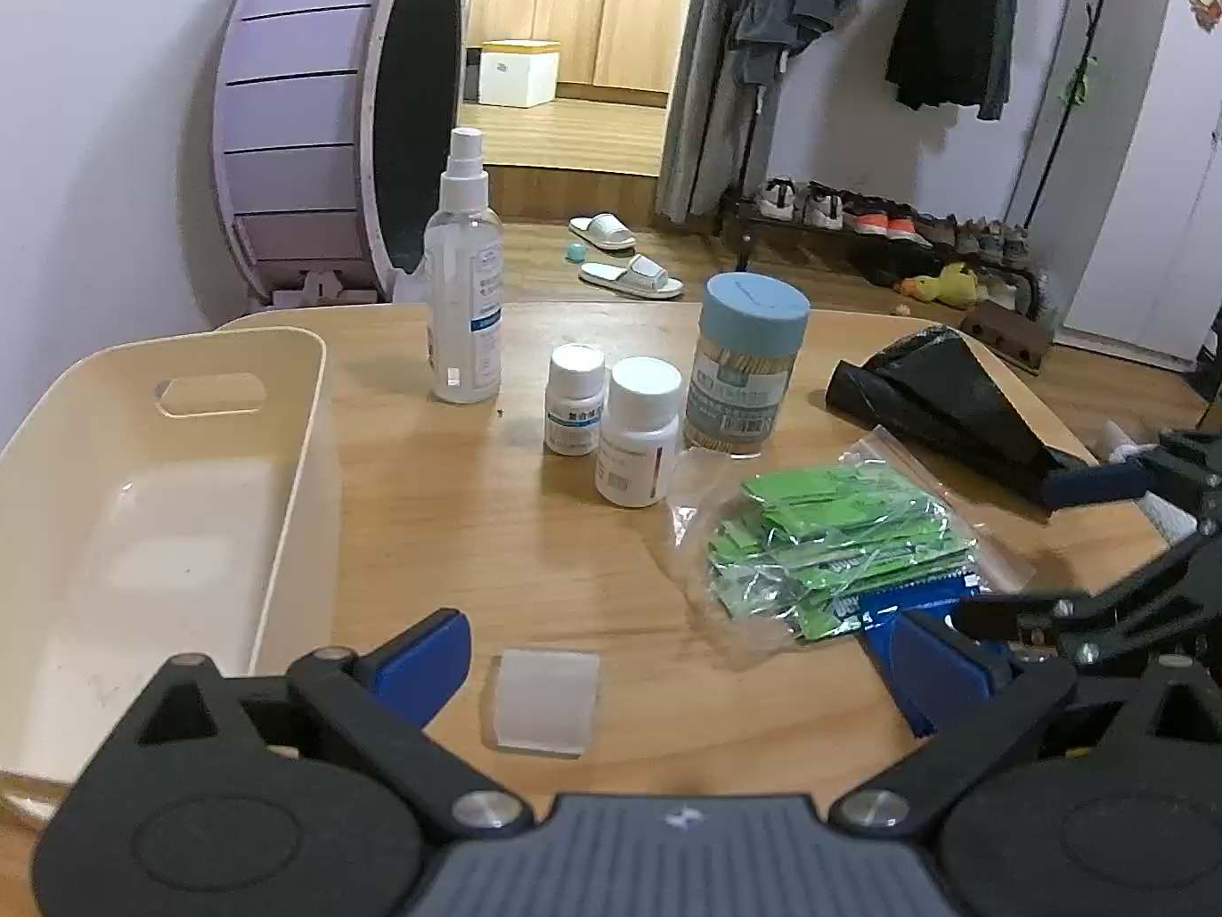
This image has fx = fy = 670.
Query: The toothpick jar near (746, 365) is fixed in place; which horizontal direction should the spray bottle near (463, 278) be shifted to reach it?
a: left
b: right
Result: b
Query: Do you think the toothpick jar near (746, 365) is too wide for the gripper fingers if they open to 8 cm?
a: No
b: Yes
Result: a
